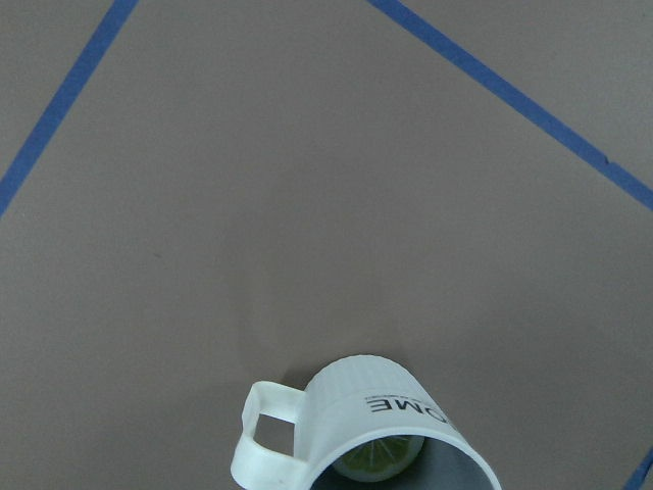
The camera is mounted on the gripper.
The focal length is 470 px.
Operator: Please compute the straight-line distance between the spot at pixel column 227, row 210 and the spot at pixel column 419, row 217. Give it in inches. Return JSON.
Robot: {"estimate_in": 4.2}
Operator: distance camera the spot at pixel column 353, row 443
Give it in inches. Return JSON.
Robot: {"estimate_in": 7.0}
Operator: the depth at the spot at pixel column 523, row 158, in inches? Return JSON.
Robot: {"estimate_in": 10.6}
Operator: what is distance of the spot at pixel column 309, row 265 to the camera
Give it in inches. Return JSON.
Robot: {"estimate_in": 10.4}
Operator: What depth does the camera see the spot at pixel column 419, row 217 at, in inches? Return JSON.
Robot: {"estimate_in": 10.5}
